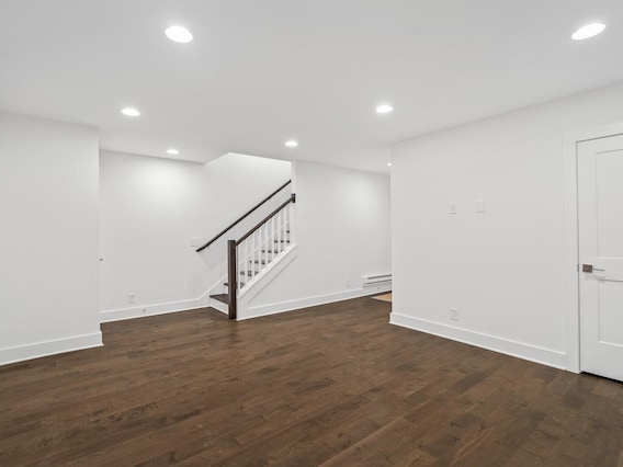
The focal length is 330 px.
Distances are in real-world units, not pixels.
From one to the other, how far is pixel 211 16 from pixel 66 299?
3331 millimetres

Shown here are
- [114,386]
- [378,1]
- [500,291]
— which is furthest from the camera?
[500,291]

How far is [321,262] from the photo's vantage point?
5808mm

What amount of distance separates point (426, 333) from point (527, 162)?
7.28 feet

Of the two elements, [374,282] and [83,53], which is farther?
[374,282]

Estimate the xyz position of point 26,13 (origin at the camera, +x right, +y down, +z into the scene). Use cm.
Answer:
(-157, -121, 181)

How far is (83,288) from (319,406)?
296 cm

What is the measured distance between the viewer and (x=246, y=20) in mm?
1908

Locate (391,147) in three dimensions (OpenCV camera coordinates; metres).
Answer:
(1.11, -1.21, 4.67)

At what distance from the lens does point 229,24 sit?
194 cm

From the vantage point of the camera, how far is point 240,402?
2462 millimetres

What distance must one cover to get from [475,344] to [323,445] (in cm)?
245

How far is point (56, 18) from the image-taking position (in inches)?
72.9

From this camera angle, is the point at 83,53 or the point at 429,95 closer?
the point at 83,53

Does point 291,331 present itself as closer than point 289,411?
No

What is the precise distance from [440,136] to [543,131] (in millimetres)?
1097

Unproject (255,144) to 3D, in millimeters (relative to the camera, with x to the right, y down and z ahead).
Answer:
(-780, -1230, 4564)

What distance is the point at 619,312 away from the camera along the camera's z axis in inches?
110

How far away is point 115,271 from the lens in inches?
190

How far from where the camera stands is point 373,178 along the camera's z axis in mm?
6690

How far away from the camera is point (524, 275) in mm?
3304

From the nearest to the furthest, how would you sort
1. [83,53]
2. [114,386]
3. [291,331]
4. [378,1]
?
[378,1] < [83,53] < [114,386] < [291,331]

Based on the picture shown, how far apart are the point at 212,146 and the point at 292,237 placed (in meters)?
1.87
